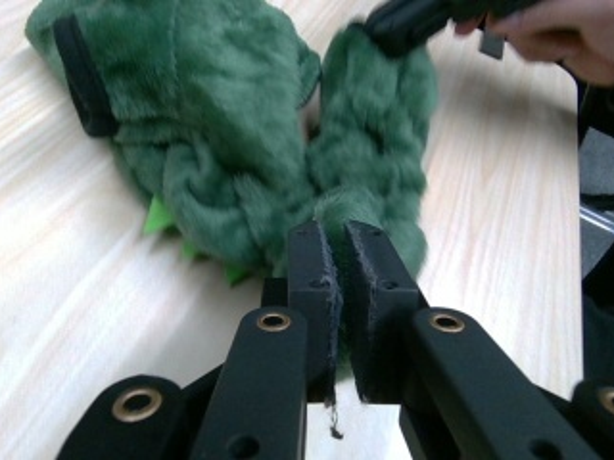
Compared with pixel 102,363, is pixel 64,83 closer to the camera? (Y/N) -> N
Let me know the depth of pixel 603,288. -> Around 436 millimetres
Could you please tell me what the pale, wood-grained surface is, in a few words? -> A table top
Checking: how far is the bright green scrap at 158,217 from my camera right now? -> Around 191 millimetres
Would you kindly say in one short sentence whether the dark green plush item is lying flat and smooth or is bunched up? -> The dark green plush item is bunched up.
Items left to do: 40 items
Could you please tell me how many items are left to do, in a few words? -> 40 items
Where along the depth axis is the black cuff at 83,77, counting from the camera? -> Around 161 millimetres
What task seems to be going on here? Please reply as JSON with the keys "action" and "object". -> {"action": "handling with two grippers", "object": "green plush fabric item"}
